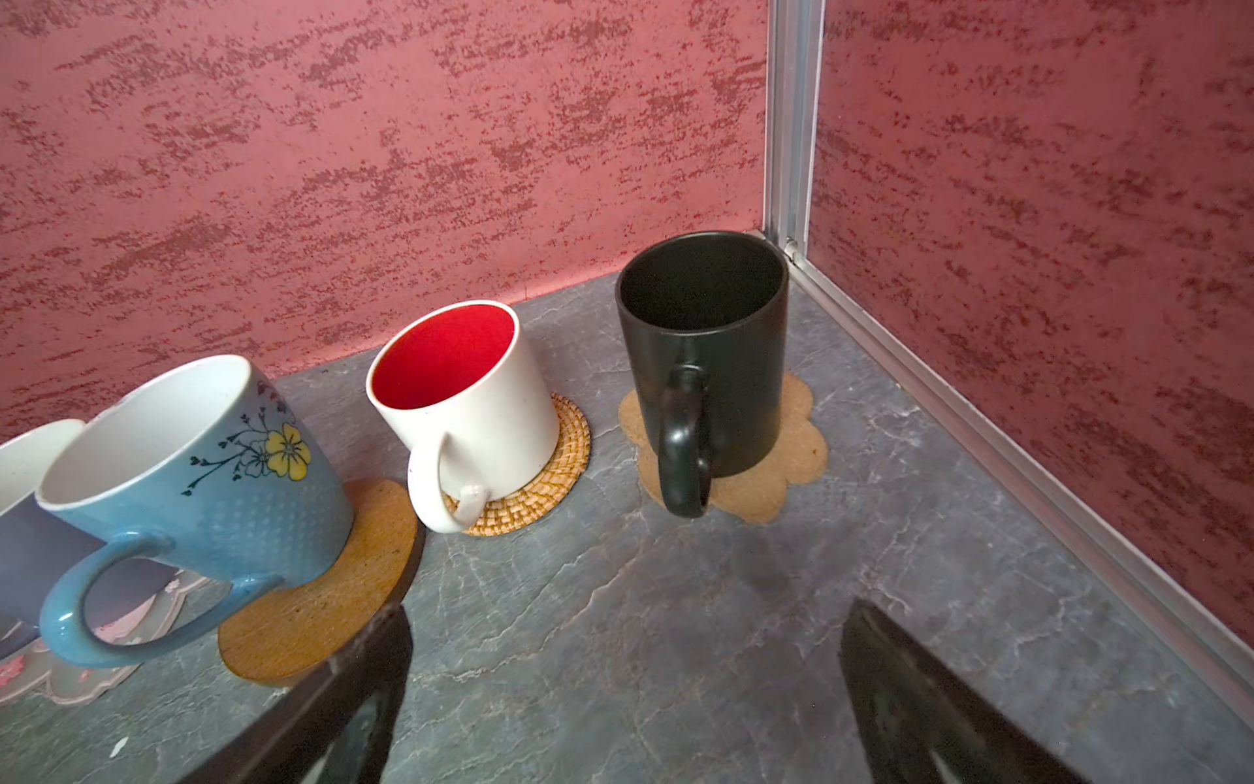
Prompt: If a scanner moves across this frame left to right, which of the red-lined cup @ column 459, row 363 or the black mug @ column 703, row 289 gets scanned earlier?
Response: the red-lined cup

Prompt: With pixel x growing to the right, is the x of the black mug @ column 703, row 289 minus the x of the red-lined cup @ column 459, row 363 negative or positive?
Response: positive

